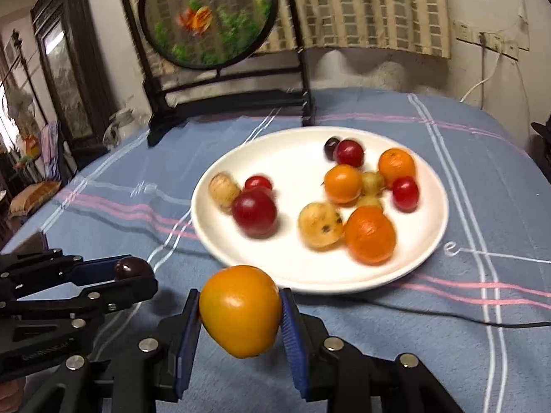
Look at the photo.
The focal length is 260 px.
Planning a pinch grasp on the orange fruit: how wide is it?
A. 4 cm
B. 7 cm
A
The white plate is how far from the camera?
A. 4 cm
B. 18 cm
C. 8 cm
B
